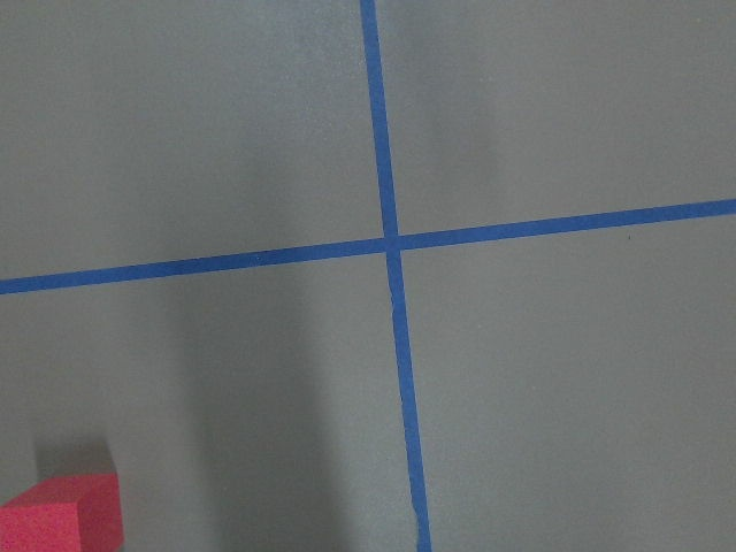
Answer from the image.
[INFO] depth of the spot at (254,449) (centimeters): 37.0
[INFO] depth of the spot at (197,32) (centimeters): 36.6
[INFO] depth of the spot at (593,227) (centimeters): 36.5
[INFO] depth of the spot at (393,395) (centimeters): 36.9
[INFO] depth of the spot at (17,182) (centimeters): 36.8
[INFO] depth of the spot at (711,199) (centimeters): 36.4
